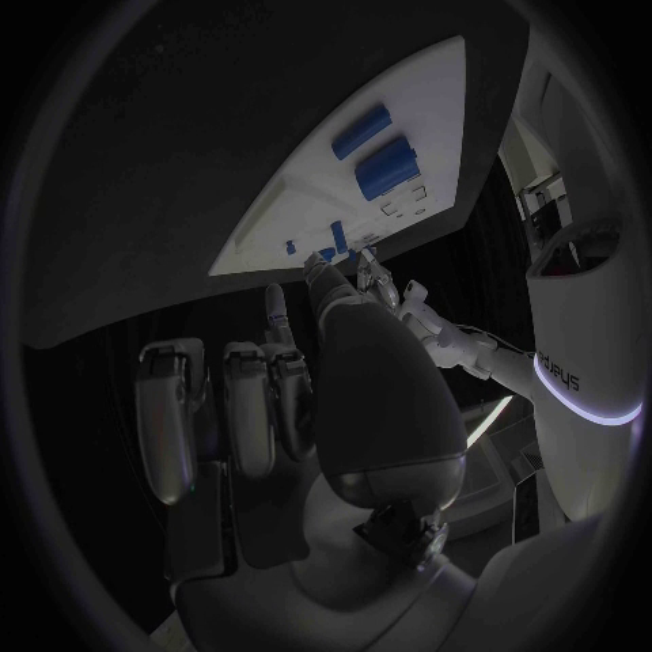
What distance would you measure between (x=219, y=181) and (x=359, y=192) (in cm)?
16.0

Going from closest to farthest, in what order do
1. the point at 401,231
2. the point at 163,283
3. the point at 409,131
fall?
the point at 409,131 → the point at 163,283 → the point at 401,231

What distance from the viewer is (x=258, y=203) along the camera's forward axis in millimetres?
167

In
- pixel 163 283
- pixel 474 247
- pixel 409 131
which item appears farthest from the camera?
pixel 474 247

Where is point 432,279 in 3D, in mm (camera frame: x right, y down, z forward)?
(757, -248, 1088)

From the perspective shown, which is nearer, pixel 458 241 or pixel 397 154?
pixel 397 154

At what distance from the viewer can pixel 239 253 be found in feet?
0.835

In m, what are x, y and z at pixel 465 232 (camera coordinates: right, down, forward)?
(0.977, -0.498, 0.948)

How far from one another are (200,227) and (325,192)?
14.7 cm

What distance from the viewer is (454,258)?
3.311 ft

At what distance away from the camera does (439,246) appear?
1.033 metres

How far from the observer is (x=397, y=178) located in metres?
0.141

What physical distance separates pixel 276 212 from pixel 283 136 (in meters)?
0.067

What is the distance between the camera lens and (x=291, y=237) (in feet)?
0.782

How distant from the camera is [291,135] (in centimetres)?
11.4

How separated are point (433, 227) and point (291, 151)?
522 mm

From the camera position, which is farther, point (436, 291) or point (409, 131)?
point (436, 291)

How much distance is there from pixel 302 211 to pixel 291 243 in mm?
65

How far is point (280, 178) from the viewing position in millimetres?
146

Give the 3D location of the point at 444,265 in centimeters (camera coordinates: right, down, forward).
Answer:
(83.6, -32.1, 104.1)

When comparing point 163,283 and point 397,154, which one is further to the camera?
point 163,283

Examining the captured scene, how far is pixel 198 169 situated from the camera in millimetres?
107

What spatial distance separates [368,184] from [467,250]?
128.6cm
